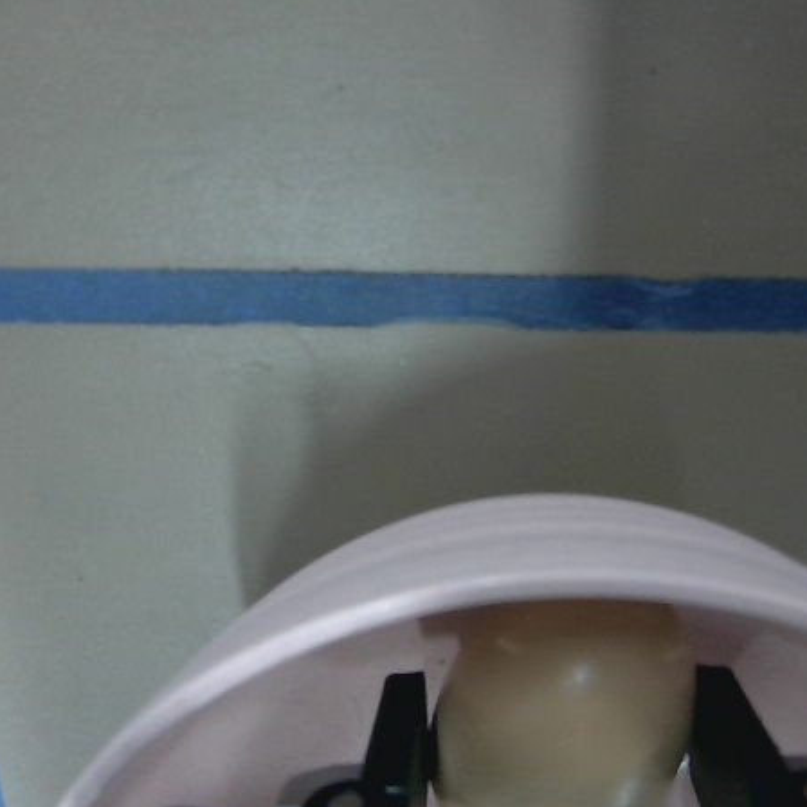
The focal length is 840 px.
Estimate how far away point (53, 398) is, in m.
0.156
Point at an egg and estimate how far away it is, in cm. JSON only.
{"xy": [564, 707], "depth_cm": 13.3}
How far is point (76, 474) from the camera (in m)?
0.160
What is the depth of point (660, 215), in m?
0.146
